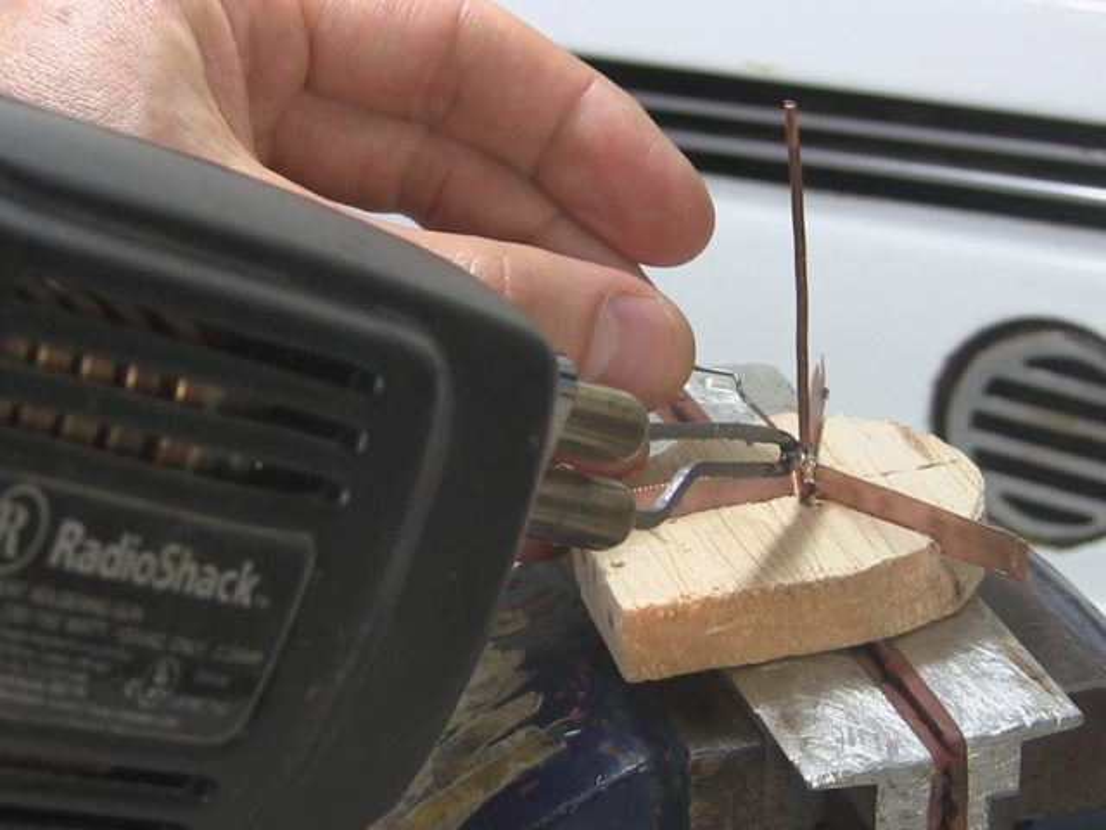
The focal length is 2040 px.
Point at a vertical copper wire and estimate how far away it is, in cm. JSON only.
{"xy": [800, 267], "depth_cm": 38.2}
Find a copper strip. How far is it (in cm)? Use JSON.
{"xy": [930, 523], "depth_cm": 36.1}
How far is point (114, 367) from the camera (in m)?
0.259
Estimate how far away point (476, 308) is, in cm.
27.2
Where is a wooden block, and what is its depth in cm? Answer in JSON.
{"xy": [781, 561], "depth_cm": 35.4}
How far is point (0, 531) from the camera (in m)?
0.254
